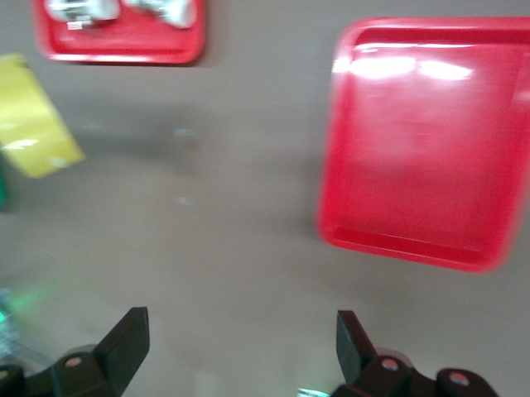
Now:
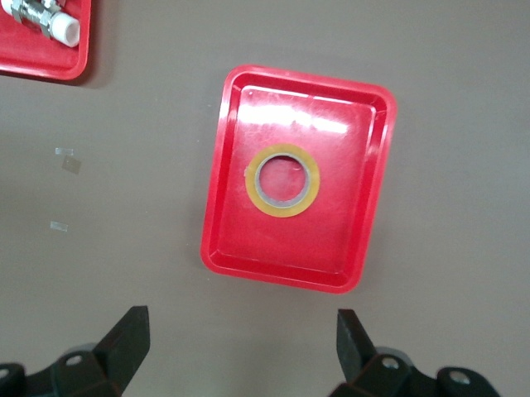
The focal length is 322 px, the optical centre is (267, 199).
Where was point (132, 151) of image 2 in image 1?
[247, 127]
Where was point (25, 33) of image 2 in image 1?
[145, 22]
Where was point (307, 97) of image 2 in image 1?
[440, 46]
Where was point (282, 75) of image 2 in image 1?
[411, 25]
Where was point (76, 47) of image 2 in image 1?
[191, 28]
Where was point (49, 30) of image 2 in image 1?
[166, 15]
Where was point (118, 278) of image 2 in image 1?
[239, 248]
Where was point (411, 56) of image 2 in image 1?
out of view
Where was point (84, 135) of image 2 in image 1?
[201, 114]
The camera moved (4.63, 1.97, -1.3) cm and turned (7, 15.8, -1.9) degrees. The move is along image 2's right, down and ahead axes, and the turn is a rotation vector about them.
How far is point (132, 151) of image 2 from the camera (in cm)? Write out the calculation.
Match in image 1: (247, 127)
Lens distortion: small
Without the rotation = (247, 127) rotated by (-7, -15.8, 1.9) degrees = (157, 163)
Parallax in x = 157 - 132 = 25 px
Pixels from centre = 157 - 267 = -110 px
Depth = (focal length * move right - pixels from centre * move ahead) / parallax = (322 * 4.63 - (-110) * (-1.3)) / 25 = (1490.86 - 143) / 25 = 1347.86 / 25 = 53.9 cm
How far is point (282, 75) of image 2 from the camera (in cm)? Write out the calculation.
Match in image 1: (411, 25)
Lens distortion: small
Without the rotation = (411, 25) rotated by (-7, -15.8, 1.9) degrees = (314, 87)
Parallax in x = 314 - 282 = 32 px
Pixels from centre = 314 - 267 = 47 px
Depth = (focal length * move right - pixels from centre * move ahead) / parallax = (322 * 4.63 - 47 * (-1.3)) / 32 = (1490.86 - (-61.1)) / 32 = 1551.96 / 32 = 48.5 cm
